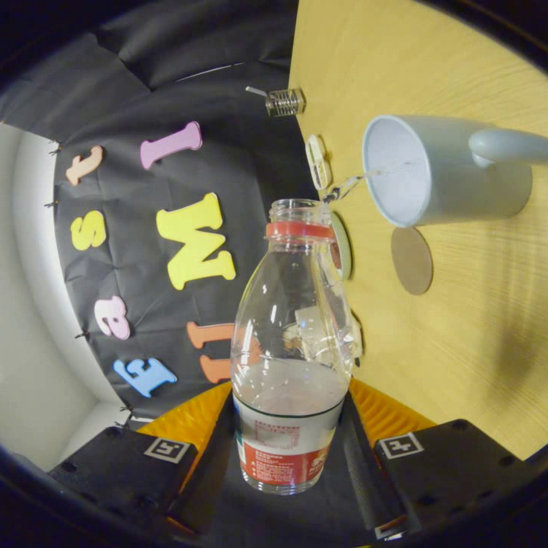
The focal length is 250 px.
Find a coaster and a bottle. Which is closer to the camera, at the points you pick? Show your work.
Coaster: at (410, 250), depth: about 27.0 cm
Bottle: at (288, 348), depth: about 10.1 cm
Compare the depths: 10.1 < 27.0
Closer to the camera: bottle
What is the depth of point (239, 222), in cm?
82.9
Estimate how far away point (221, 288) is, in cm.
90.1
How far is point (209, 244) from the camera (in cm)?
86.5
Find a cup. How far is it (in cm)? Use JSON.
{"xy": [447, 170], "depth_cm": 8.7}
